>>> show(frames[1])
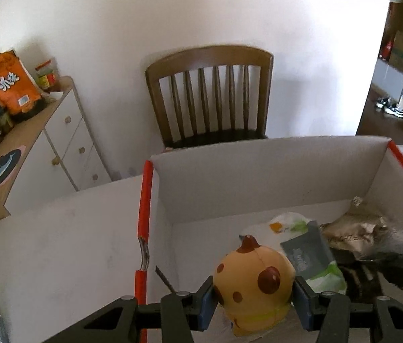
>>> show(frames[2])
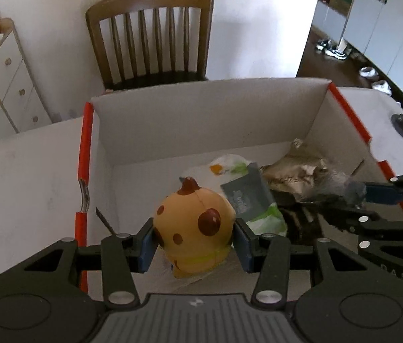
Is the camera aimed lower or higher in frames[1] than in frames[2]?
Higher
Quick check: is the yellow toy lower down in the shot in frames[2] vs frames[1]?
No
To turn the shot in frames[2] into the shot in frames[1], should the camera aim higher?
Yes
